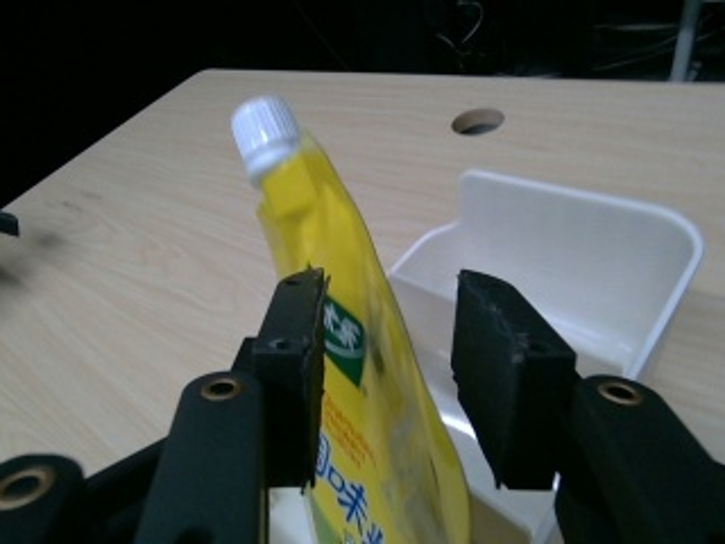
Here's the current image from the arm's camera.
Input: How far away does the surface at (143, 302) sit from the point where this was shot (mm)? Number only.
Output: 421
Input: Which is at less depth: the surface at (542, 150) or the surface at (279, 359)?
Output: surface at (279, 359)
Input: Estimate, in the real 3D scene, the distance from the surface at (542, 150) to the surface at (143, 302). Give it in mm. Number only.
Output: 365
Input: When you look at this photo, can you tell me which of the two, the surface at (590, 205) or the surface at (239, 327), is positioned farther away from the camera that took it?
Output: surface at (239, 327)
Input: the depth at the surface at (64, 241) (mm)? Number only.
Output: 537
